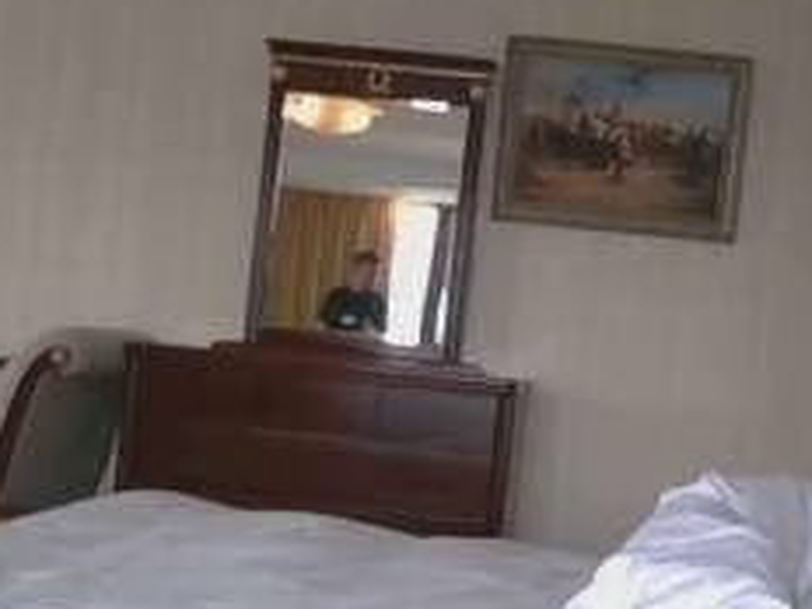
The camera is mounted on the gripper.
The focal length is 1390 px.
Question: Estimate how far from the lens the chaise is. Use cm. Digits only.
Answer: 372

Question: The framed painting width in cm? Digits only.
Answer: 77

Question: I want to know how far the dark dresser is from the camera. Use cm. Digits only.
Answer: 396

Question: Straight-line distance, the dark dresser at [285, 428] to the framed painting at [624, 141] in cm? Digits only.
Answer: 139

